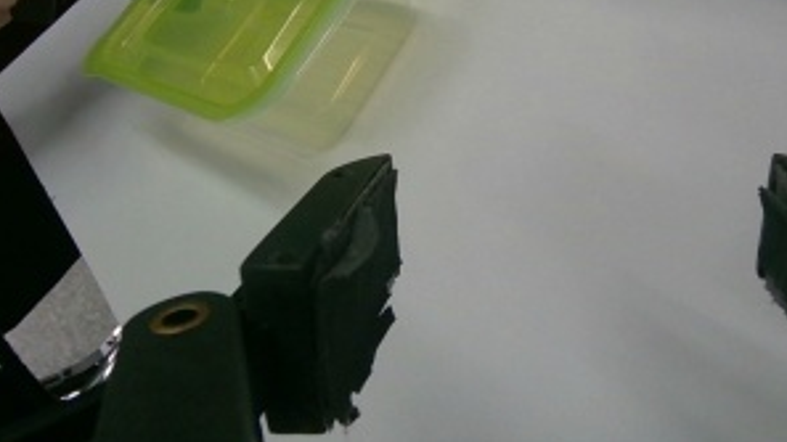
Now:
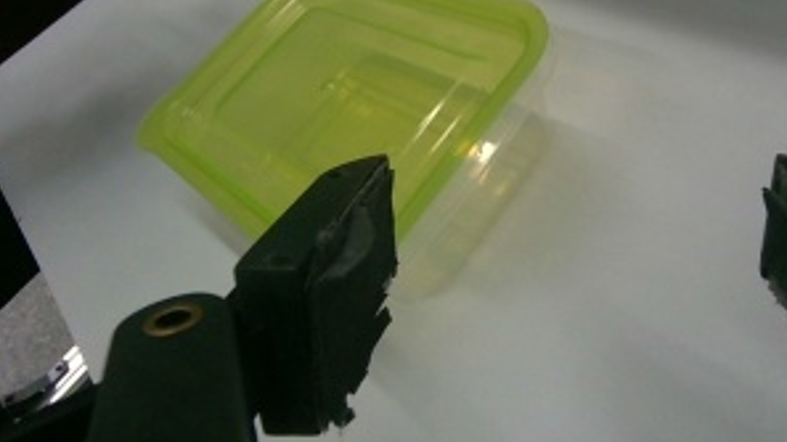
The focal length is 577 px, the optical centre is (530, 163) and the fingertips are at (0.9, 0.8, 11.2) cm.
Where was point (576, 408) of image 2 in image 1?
[585, 371]
